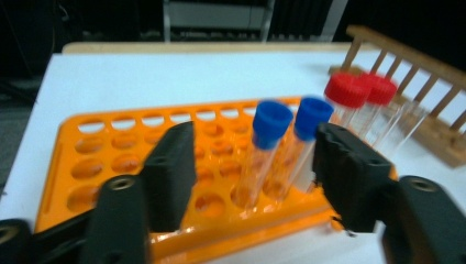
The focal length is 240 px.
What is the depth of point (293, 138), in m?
0.12
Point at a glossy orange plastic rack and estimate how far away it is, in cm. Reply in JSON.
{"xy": [106, 142], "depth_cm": 17.0}
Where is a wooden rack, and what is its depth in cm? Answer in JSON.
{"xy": [441, 136], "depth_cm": 30.4}
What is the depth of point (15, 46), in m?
1.09
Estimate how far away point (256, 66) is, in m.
0.42
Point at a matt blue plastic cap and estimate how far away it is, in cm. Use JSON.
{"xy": [274, 114], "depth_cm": 10.8}
